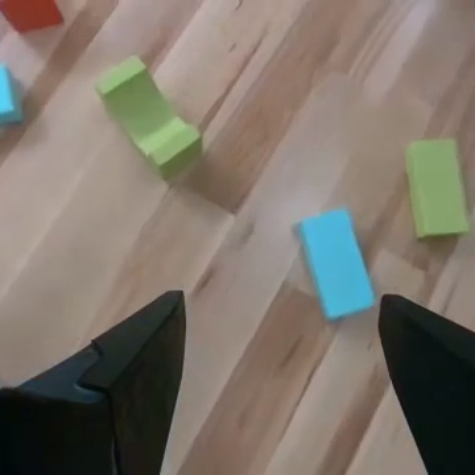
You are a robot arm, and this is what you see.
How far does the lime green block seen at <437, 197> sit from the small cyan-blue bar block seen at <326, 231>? approximately 76 mm
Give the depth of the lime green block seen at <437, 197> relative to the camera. approximately 266 mm
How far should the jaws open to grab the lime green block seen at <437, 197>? approximately 33 mm
